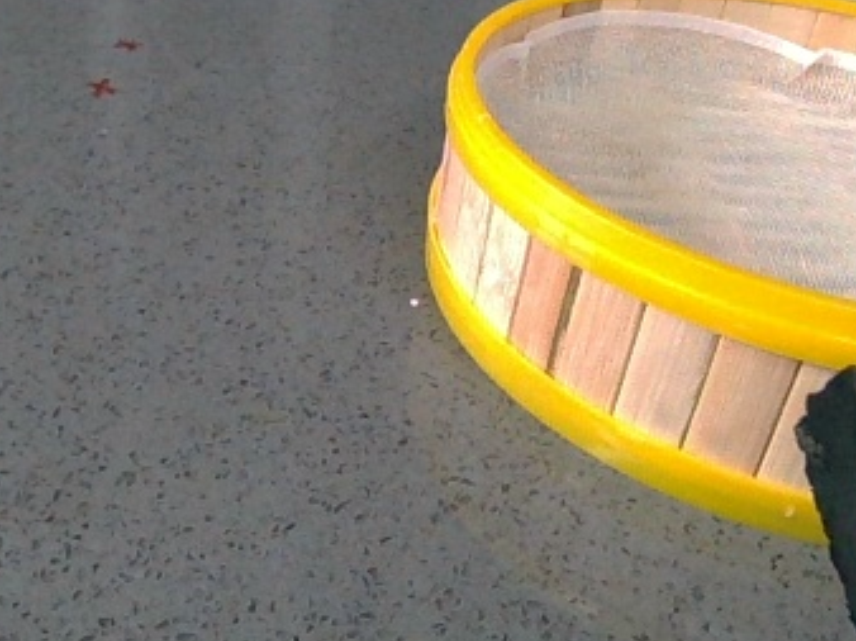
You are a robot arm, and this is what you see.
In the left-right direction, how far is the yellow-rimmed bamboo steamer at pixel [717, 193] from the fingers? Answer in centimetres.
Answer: Lining my fingers up with the yellow-rimmed bamboo steamer at pixel [717, 193] takes a sideways move of 13.3cm to the right.
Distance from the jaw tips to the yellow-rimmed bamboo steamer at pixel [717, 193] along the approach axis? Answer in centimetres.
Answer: The gripper's remaining advance to be level with the yellow-rimmed bamboo steamer at pixel [717, 193] is 20.9cm.
